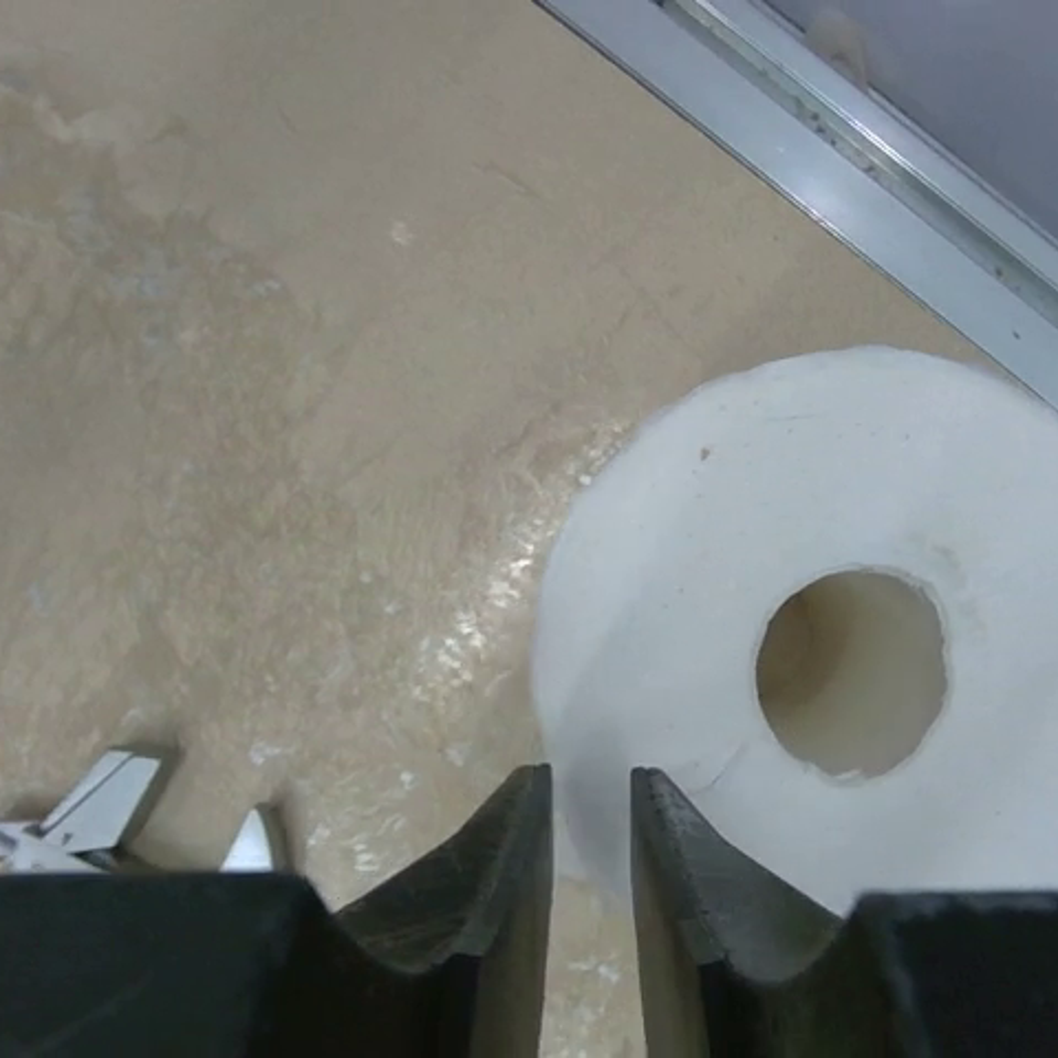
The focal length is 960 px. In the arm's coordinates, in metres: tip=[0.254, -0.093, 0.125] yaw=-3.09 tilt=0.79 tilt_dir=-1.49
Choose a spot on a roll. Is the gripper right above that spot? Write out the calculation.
Roll: at (900, 560)
Where the gripper would land: (590, 764)
Gap right in the picture ≈ 0.053 m
Gap up in the picture ≈ 0.033 m
Picture right, in the arm's axes = (cos(yaw), sin(yaw)) = (cos(-3.09), sin(-3.09)) = (-0.999, -0.052)
Picture up, in the arm's axes = (-sin(yaw), cos(yaw)) = (0.052, -0.999)
Move = gap right · picture right + gap up · picture up = 0.053 · (-0.999, -0.052) + 0.033 · (0.052, -0.999) = (-0.051, -0.036) m
New position = tip + move = (0.254, -0.093) + (-0.051, -0.036) = (0.203, -0.129) m
Distance to move = √((-0.051)² + (-0.036)²) = 0.062 m
Lined up (within 0.02 m)? 0.062 ≥ 0.02, so no
